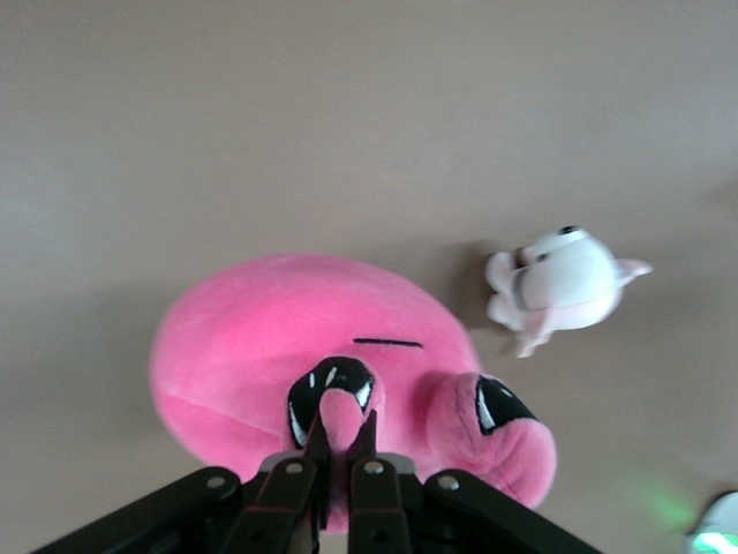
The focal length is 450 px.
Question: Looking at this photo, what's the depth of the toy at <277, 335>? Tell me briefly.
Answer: Around 18.5 cm.

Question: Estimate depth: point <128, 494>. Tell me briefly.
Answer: I'd estimate 50.8 cm.

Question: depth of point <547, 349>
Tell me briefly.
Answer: I'd say 65.2 cm.

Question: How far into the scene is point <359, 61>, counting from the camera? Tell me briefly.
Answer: Around 51.3 cm.

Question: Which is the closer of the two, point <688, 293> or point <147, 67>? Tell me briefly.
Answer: It looks like point <147, 67> is nearer.

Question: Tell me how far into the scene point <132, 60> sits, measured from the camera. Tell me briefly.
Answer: 44.7 cm or so.

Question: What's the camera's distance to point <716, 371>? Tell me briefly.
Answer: Around 76.6 cm.

